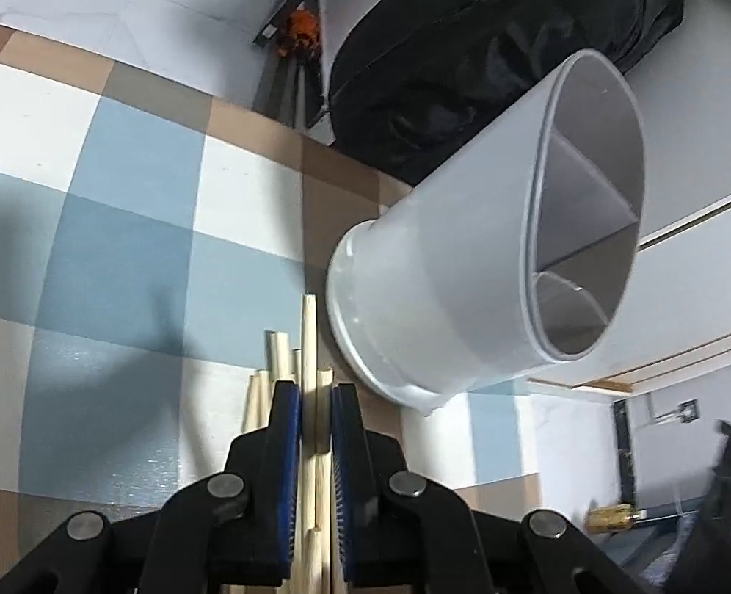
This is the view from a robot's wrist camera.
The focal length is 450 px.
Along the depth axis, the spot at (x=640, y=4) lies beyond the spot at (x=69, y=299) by 144 millimeters.
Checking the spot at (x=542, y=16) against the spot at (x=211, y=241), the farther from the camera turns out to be the spot at (x=542, y=16).
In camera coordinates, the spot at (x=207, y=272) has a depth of 198 millimeters.
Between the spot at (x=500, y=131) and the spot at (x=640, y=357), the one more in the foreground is the spot at (x=500, y=131).
